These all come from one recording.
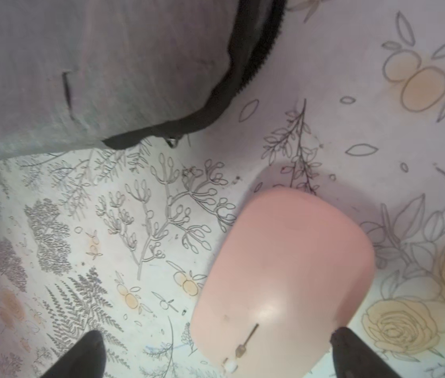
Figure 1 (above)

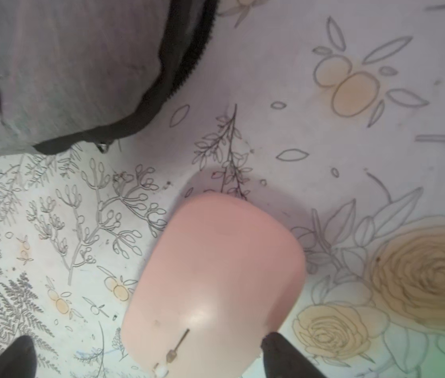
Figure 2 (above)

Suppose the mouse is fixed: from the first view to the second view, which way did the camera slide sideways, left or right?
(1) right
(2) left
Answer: 1
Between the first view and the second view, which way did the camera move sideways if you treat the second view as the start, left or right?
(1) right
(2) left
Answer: 2
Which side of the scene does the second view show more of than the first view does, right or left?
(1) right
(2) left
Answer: 1
